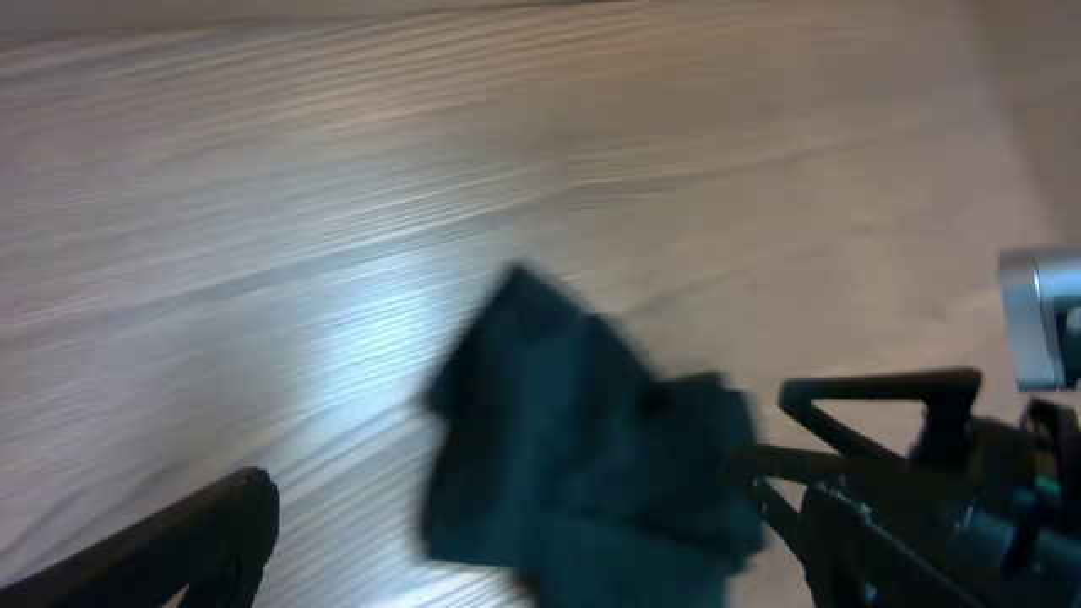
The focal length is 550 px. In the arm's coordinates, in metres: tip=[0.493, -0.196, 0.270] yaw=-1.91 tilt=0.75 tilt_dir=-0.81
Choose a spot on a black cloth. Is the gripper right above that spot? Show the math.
Black cloth: pixel (580, 497)
Where the gripper would land: (368, 437)
Offset right in the picture ≈ 0.143 m
Offset up in the picture ≈ -0.040 m
Picture right, in the arm's axes = (cos(yaw), sin(yaw)) = (cos(-1.91), sin(-1.91)) = (-0.333, -0.943)
Picture up, in the arm's axes = (-sin(yaw), cos(yaw)) = (0.943, -0.333)
Move = offset right · picture right + offset up · picture up = 0.143 · (-0.333, -0.943) + (-0.040) · (0.943, -0.333) = (-0.085, -0.122) m
Goal = tip + move = (0.493, -0.196) + (-0.085, -0.122) = (0.408, -0.318) m
Distance to move = √((-0.085)² + (-0.122)²) = 0.149 m
Lined up (within 0.02 m)? 0.149 ≥ 0.02, so no
